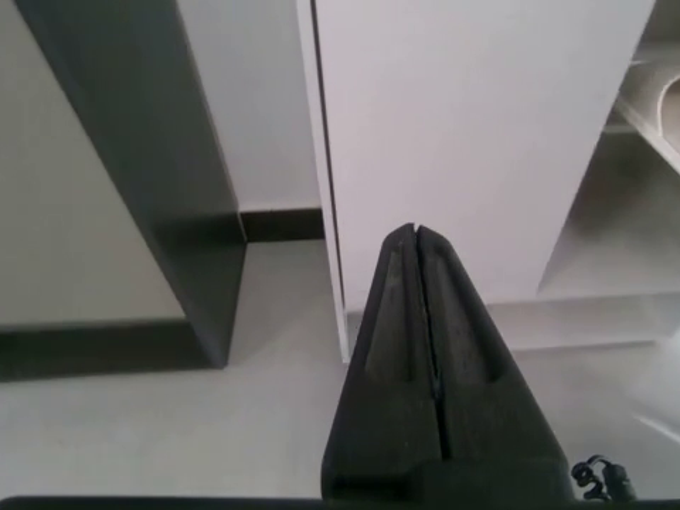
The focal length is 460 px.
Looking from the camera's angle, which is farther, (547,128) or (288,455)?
(288,455)

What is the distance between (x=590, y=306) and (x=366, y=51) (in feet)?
1.776

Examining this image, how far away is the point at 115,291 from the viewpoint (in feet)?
1.766

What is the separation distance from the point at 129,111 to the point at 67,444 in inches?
17.87

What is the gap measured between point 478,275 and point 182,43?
17.92 inches

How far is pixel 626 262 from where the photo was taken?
57.4 centimetres

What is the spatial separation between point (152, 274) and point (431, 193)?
12.31 inches

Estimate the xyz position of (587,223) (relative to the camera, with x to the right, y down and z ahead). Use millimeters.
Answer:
(345, -45, 619)

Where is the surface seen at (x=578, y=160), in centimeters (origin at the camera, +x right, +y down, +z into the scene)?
(21.9, -8.7, 40.7)

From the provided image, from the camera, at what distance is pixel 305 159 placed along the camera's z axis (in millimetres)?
724

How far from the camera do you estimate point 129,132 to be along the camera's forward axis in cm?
44.4

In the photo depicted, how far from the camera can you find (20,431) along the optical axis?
64.6 centimetres

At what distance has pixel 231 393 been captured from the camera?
658 millimetres

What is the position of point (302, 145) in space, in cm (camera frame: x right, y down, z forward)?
(-5.6, -16.6, 70.7)

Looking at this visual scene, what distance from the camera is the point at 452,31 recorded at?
0.339 meters

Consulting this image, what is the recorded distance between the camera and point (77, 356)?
2.221 feet

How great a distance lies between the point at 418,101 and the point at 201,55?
1.198ft

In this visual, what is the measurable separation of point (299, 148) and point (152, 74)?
25.3cm

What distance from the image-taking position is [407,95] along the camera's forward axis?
374 millimetres

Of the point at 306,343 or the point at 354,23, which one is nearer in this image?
the point at 354,23

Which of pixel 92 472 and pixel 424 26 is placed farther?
pixel 92 472
